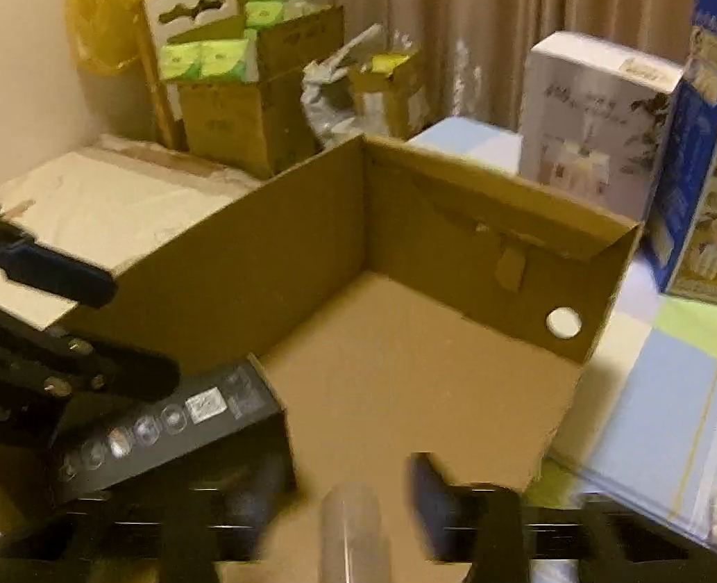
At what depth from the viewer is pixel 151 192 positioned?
116.5cm

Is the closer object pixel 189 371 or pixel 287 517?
pixel 287 517

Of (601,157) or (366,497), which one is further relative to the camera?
(601,157)

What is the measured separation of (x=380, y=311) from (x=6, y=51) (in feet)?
4.697

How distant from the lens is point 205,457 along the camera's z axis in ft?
0.752

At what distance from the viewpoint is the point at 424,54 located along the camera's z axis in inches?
62.34

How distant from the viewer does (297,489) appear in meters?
0.290

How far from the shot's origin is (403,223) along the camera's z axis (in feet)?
1.296

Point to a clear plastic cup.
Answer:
(352, 544)

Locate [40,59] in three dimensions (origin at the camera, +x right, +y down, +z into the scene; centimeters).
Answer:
(-92.7, -71.4, 121.6)

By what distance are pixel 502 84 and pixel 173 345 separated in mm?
1498

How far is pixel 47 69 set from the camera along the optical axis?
1249 mm

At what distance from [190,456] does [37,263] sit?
0.113m

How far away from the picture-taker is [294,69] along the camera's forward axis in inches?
45.07

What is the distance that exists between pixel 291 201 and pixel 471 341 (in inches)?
6.58

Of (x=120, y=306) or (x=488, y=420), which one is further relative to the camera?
(x=488, y=420)

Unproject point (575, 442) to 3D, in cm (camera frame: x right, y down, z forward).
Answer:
(14.5, 9.7, 31.4)

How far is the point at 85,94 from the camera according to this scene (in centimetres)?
139.0
